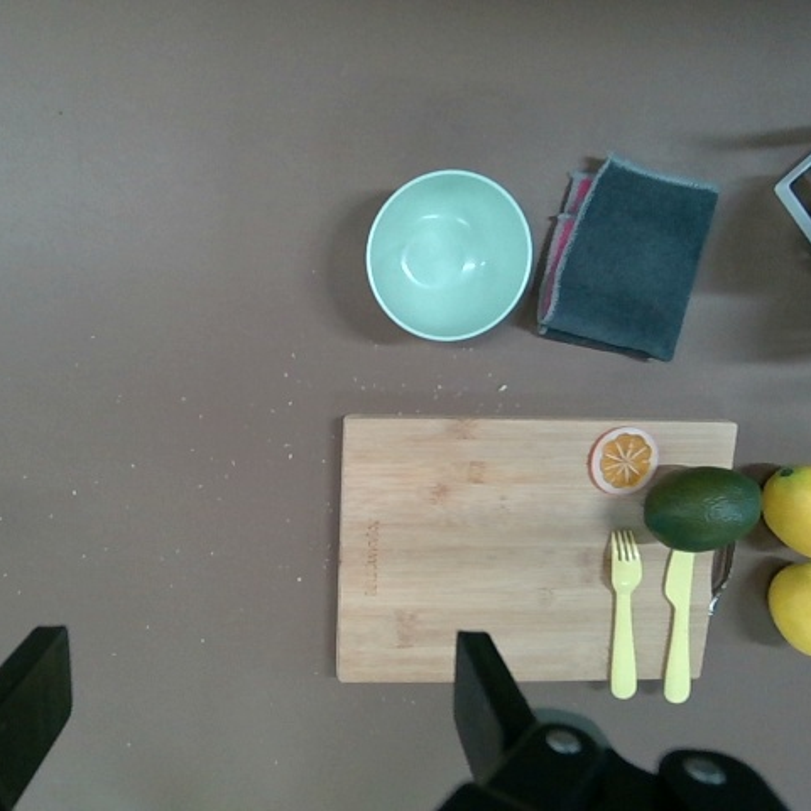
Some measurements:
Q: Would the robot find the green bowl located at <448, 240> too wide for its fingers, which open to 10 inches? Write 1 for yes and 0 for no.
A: 0
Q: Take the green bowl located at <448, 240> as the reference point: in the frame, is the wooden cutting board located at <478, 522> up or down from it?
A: Down.
